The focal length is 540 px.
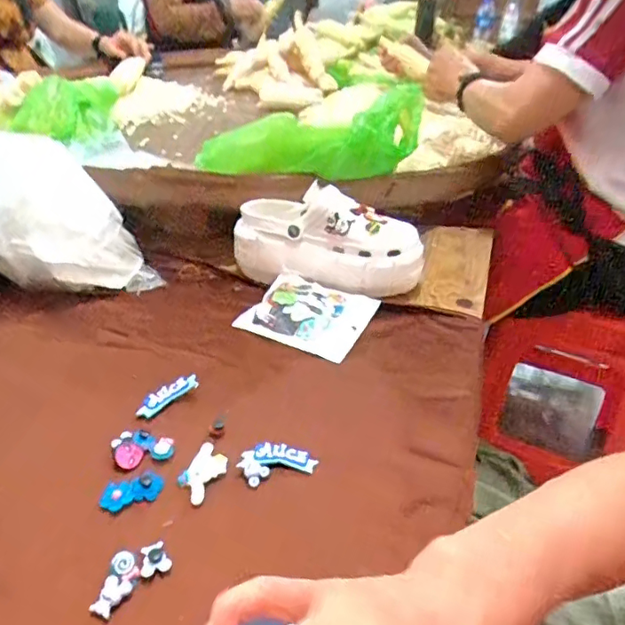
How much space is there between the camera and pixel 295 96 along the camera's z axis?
4.770ft

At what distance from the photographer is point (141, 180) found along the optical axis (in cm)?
72.4

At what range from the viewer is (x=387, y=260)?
0.672 metres

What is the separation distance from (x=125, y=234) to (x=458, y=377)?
0.470 metres

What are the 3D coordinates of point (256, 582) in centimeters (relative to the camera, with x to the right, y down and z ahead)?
(-2.5, 11.9, 23.8)

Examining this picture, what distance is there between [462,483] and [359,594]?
0.245 meters

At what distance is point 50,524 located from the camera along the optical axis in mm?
416

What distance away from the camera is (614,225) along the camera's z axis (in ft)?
2.840

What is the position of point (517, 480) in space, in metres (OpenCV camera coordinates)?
(0.384, 0.316, 1.016)

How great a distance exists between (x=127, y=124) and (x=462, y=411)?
1041mm

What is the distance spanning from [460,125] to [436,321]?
93.8 cm

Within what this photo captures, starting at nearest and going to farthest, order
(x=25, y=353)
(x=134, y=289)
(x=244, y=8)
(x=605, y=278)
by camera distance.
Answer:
(x=25, y=353), (x=134, y=289), (x=605, y=278), (x=244, y=8)

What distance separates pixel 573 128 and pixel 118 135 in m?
0.785

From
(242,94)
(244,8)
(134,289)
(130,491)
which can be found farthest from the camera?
(244,8)

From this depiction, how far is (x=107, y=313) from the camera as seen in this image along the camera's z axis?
0.667 m

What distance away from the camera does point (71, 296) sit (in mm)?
696

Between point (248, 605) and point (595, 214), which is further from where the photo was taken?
point (595, 214)

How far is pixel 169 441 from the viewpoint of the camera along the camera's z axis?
0.484 m

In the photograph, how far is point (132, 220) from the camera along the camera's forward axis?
2.411ft

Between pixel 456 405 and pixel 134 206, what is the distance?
1.609ft

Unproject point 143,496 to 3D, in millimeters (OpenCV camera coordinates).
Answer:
(-137, 149, 439)
